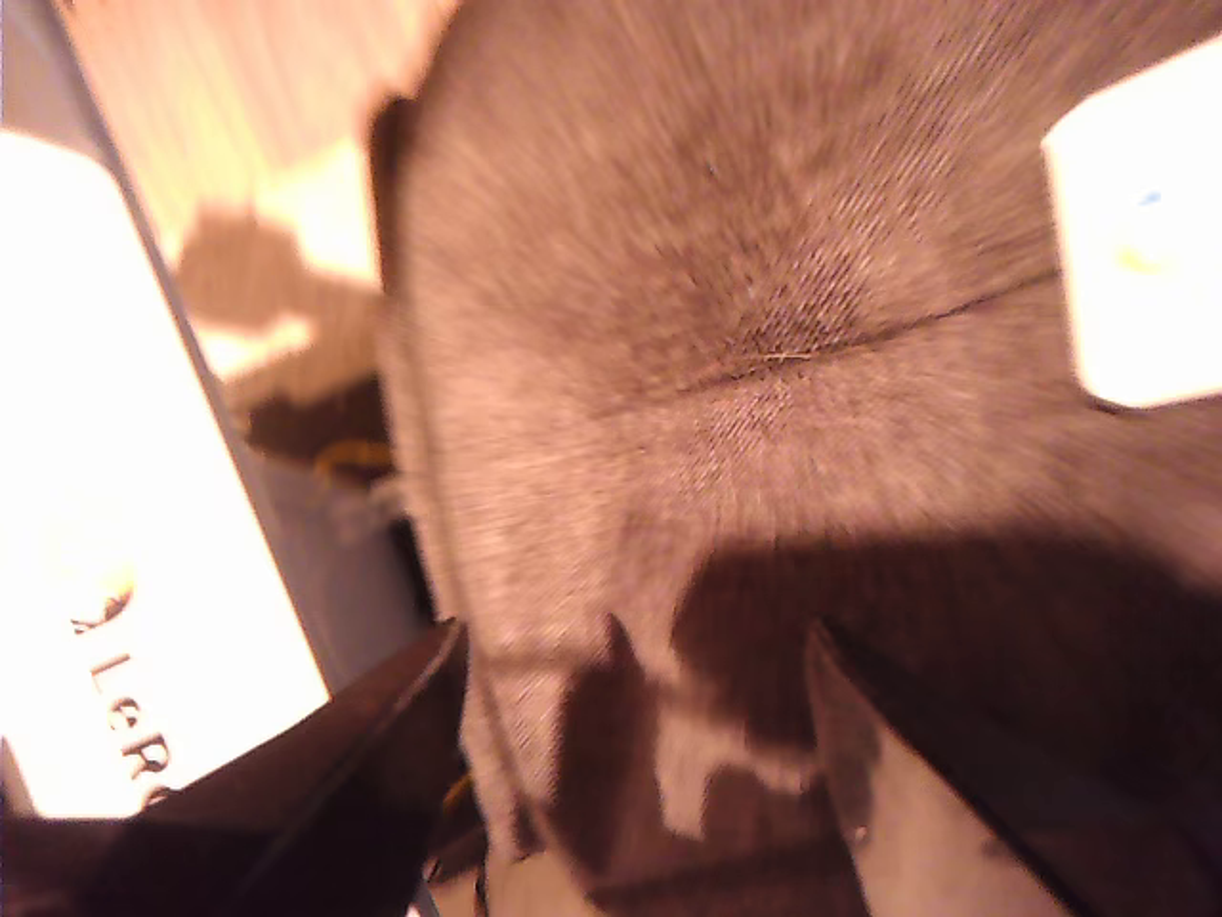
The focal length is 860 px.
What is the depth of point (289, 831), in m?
0.077
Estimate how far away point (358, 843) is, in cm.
9.1
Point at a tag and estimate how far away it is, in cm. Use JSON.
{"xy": [1146, 251], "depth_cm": 12.6}
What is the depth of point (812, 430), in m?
0.167
